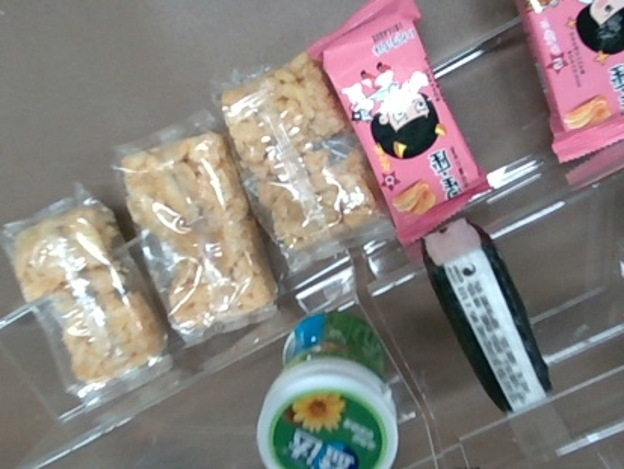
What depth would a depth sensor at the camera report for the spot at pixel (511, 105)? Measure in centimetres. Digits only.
35.4
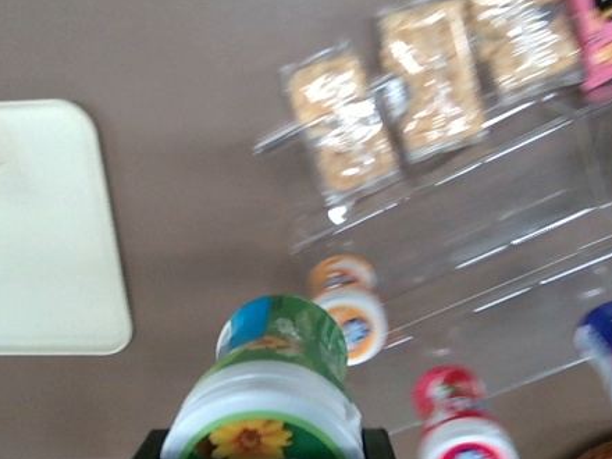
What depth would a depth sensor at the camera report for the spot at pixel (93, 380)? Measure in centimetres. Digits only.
59.5
